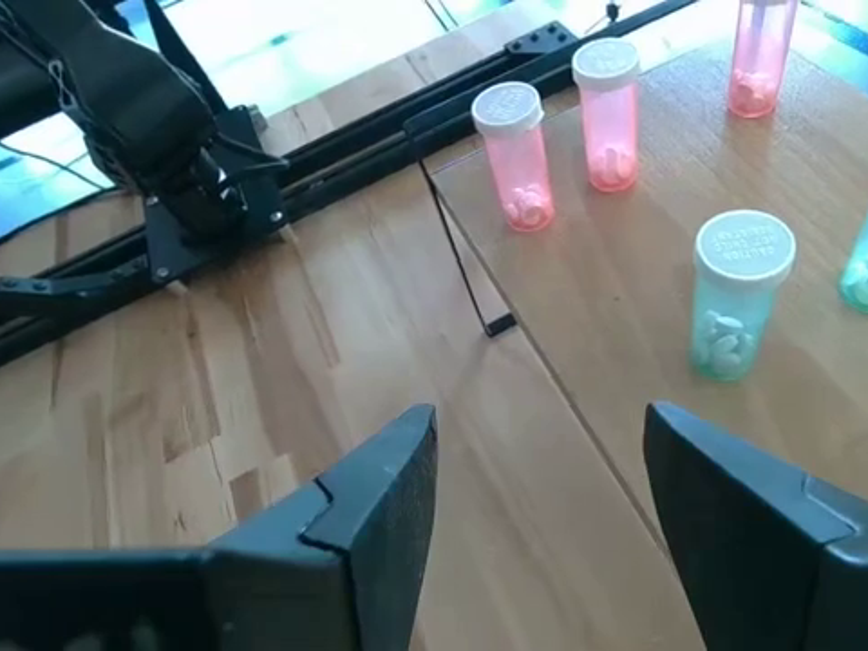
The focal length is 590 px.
If some code reports x(the white cap at 745,243) < x(the pink medicine bottle at 604,62) for this photo, which way across the image, right or left, does its x-axis run?
Left.
If I'm facing the camera, should I look to my right or left of the pink medicine bottle at 604,62 to find the white cap at 745,243?
Left.
Taking image rows numbered from the bottom, is the row of the pink medicine bottle at 604,62 minus the row of the white cap at 745,243 positive or negative?
Positive.
